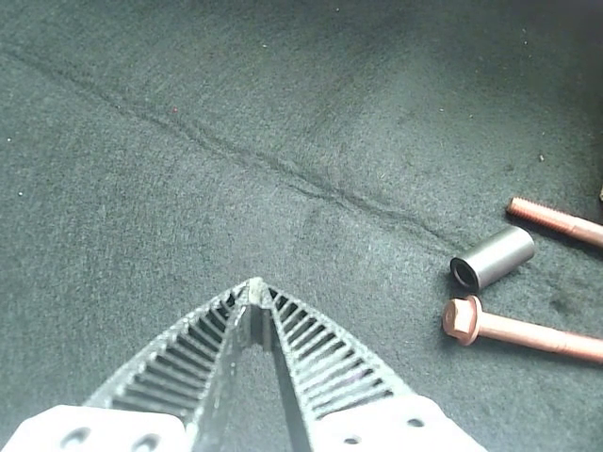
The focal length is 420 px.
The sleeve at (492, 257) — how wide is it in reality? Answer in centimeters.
The sleeve at (492, 257): about 1.6 centimeters.

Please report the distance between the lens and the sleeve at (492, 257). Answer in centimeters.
Approximately 18.2 centimeters.

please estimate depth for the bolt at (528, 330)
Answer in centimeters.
That's 17.2 centimeters.

